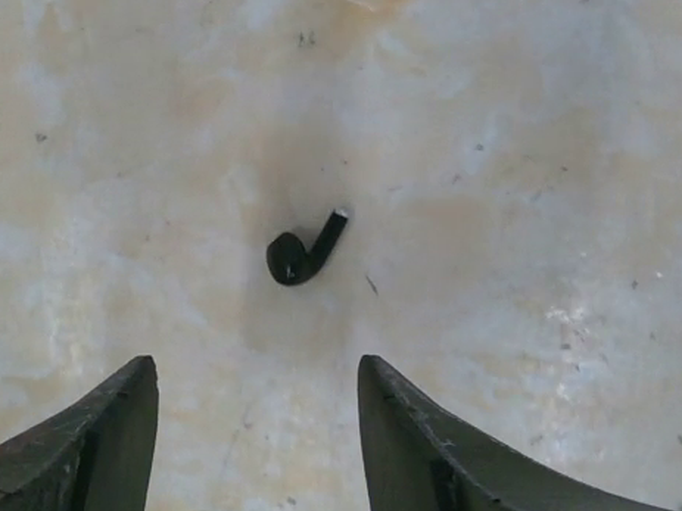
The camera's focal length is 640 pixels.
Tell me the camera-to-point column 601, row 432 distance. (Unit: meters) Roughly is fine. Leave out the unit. 0.22
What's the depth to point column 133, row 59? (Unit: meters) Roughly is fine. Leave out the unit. 0.22
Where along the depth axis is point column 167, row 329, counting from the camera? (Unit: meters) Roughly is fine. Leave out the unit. 0.23
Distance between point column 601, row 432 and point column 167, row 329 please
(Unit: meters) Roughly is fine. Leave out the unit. 0.15
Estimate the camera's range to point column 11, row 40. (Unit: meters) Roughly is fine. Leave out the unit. 0.22
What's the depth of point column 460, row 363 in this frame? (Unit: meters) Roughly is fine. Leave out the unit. 0.22
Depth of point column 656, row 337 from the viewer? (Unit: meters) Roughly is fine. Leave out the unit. 0.21
